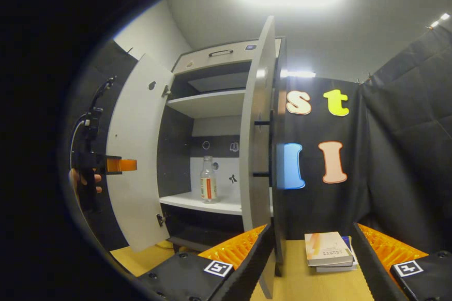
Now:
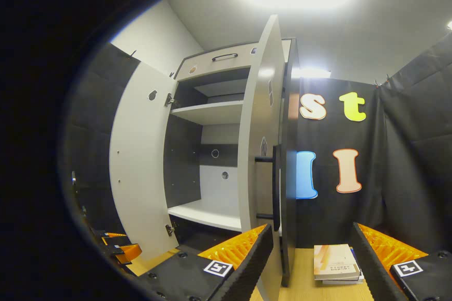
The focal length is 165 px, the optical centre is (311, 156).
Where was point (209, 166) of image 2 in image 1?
[199, 157]
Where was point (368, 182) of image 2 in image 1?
[354, 173]
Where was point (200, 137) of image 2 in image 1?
[191, 130]
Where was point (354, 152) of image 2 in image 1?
[338, 145]
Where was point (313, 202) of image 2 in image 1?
[301, 192]
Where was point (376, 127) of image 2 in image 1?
[359, 121]
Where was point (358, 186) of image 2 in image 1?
[344, 177]
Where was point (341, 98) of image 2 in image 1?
[325, 94]
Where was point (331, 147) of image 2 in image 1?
[317, 139]
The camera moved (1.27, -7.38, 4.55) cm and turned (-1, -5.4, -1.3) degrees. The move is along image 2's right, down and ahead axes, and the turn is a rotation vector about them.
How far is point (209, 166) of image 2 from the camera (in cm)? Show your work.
In image 1: (199, 157)
Lens distortion: too large to triangulate
Depth ≈ 73.7 cm
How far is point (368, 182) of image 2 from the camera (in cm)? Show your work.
In image 1: (354, 173)
Lens distortion: too large to triangulate
Depth ≈ 106.0 cm
